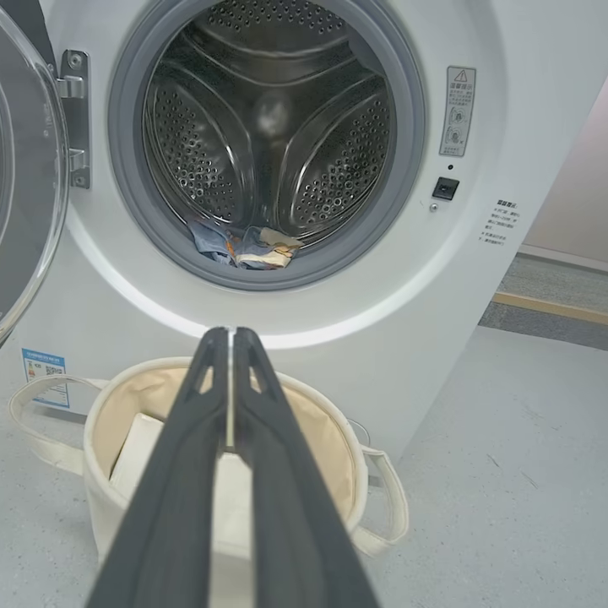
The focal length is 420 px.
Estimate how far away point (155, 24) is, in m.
0.387
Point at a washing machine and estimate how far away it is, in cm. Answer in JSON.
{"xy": [356, 125], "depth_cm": 74.1}
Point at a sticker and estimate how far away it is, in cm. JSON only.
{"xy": [461, 74], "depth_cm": 38.0}
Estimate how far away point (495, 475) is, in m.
0.746
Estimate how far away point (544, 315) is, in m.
1.176
